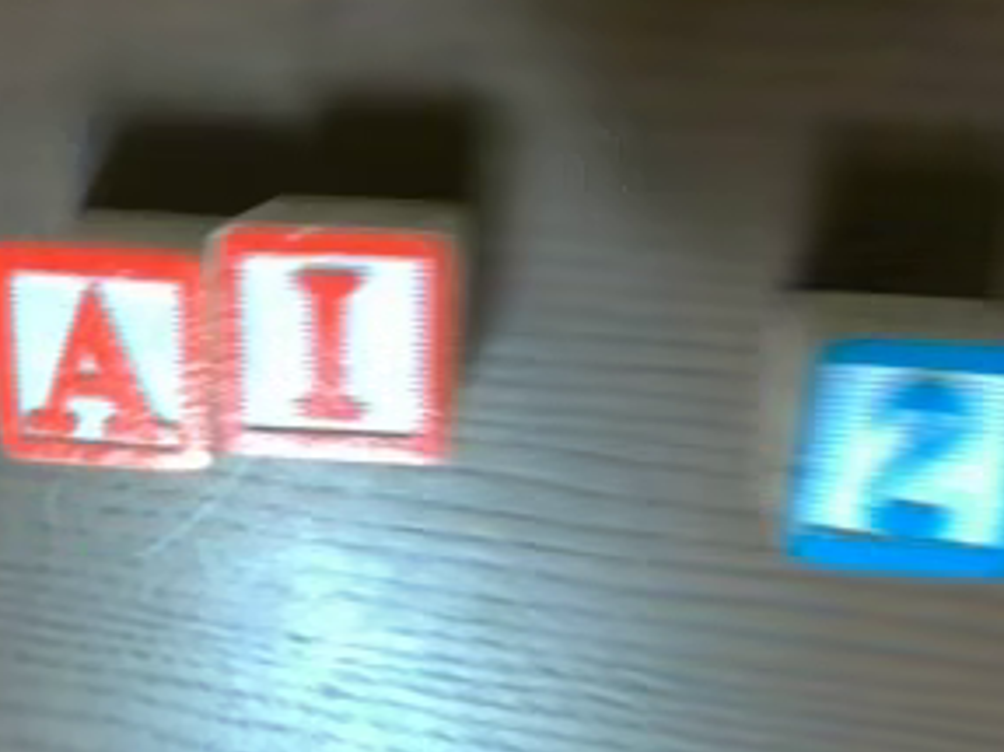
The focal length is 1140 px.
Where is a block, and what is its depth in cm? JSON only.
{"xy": [334, 274], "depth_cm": 14.0}
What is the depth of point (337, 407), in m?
0.15
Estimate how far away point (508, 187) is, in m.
0.16
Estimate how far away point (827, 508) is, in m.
0.14
